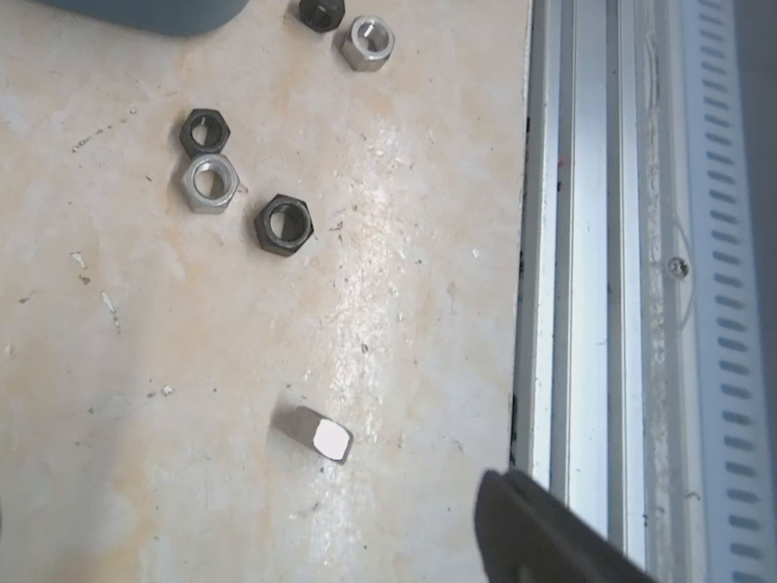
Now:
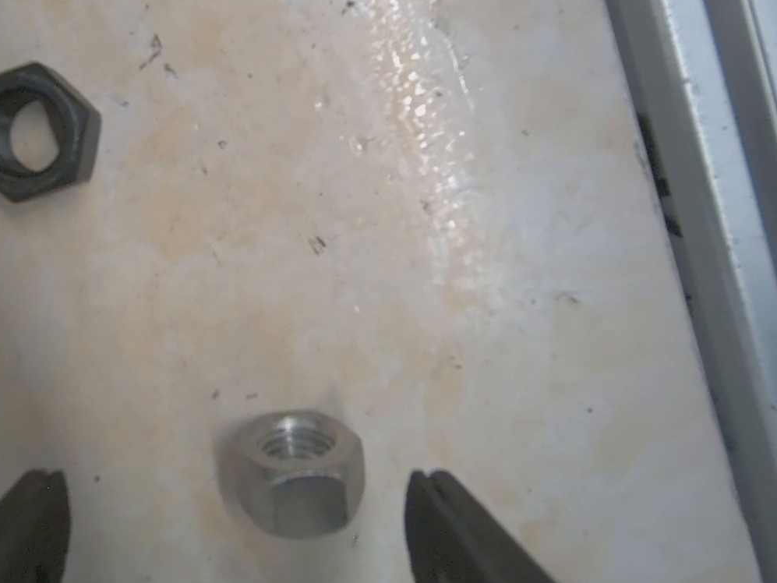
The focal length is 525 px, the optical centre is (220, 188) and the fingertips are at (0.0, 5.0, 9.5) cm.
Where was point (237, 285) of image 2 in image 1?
[322, 343]
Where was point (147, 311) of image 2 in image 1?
[279, 327]
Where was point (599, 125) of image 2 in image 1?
[498, 375]
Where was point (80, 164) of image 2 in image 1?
[290, 250]
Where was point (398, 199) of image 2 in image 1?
[406, 351]
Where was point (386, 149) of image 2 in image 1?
[410, 326]
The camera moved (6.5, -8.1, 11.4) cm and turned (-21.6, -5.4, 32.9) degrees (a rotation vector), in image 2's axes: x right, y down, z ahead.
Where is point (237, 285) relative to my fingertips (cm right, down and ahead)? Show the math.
Match in image 1: (322, 343)
Lens distortion: small
With the camera's turn undone = (322, 343) rotated by (21.6, 5.4, -32.9) degrees = (384, 58)
Parallax in y = 58 − 285 = -227 px
Pixels from centre = 58 − 188 = -130 px
Depth = (focal length × move down − pixels from centre × move ahead) ÷ parallax = (525 × (-8.1) − (-130) × 11.4) ÷ (-227) = (-4252.5 − (-1482)) ÷ (-227) = -2770.5 ÷ (-227) = 12.2 cm
Right of the camera ≈ 0.4 cm
Down from the camera ≈ 2.1 cm
Offset = (right, down, depth) − fingertips = (0.4, 2.1, 12.2) − (0.0, 5.0, 9.5) = (0.4, -2.9, 2.7) cm
Between the fingers? no
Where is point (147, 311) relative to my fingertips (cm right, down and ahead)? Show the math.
Match in image 1: (279, 327)
Lens distortion: small
With the camera's turn undone = (279, 327) rotated by (21.6, 5.4, -32.9) degrees = (337, 68)
Parallax in y = 68 − 311 = -243 px
Pixels from centre = 68 − 188 = -120 px
Depth = (focal length × move down − pixels from centre × move ahead) ÷ parallax = (525 × (-8.1) − (-120) × 11.4) ÷ (-243) = (-4252.5 − (-1368)) ÷ (-243) = -2884.5 ÷ (-243) = 11.9 cm
Right of the camera ≈ -1.7 cm
Down from the camera ≈ 2.6 cm
Offset = (right, down, depth) − fingertips = (-1.7, 2.6, 11.9) − (0.0, 5.0, 9.5) = (-1.7, -2.4, 2.4) cm
Between the fingers? no
